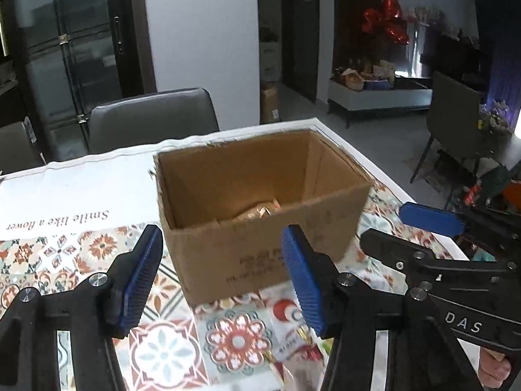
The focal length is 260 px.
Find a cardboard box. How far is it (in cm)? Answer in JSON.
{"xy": [222, 257], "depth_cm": 24.7}
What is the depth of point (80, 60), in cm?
124.8
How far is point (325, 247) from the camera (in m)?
0.296
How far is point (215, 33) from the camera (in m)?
1.269
